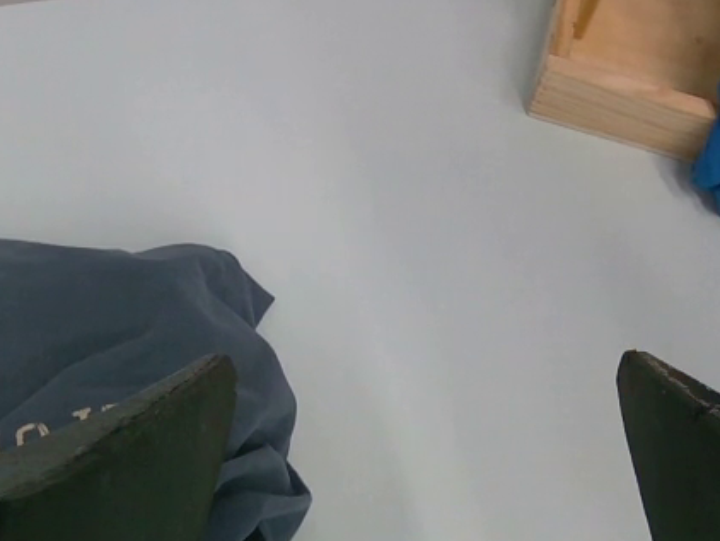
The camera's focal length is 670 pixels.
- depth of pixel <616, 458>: 15.7 in
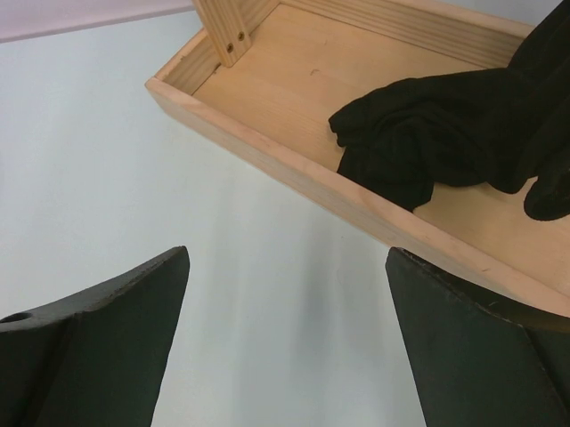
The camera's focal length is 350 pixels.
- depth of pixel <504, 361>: 2.7 in
